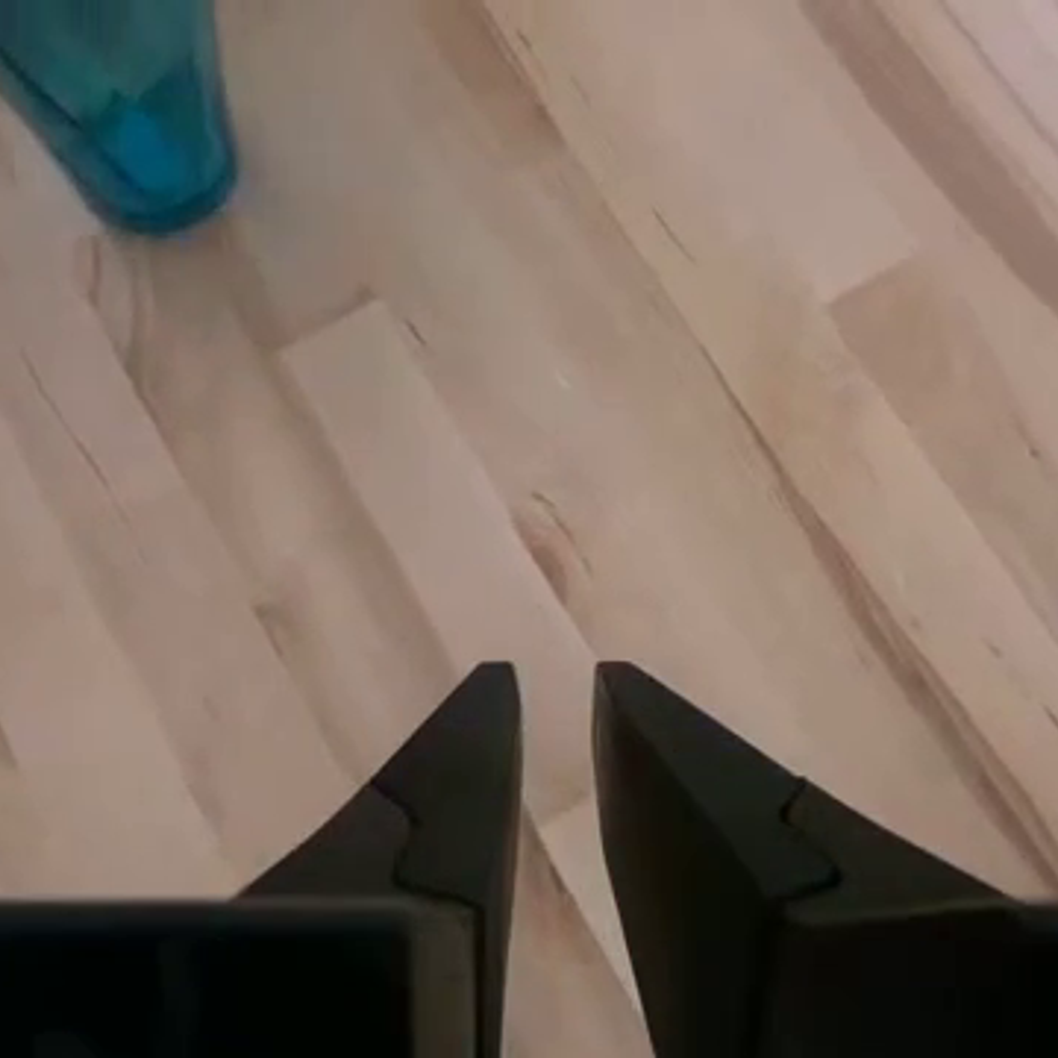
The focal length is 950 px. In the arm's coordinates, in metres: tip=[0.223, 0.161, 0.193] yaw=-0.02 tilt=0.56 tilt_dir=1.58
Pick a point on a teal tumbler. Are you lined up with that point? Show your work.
Teal tumbler: at (154, 77)
Where the gripper would land: (521, 714)
Gap right in the image ≈ -0.114 m
Gap up in the image ≈ 0.196 m
Image right, in the arm's axes = (cos(yaw), sin(yaw)) = (cos(-0.02), sin(-0.02)) = (1.000, -0.020)
Image up, in the arm's axes = (-sin(yaw), cos(yaw)) = (0.020, 1.000)
Move = gap right · image right + gap up · image up = -0.114 · (1.000, -0.020) + 0.196 · (0.020, 1.000) = (-0.110, 0.198) m
New position = tip + move = (0.223, 0.161) + (-0.110, 0.198) = (0.113, 0.359) m
Distance to move = √((-0.110)² + 0.198²) = 0.227 m
Lined up (within 0.02 m)? 0.227 ≥ 0.02, so no
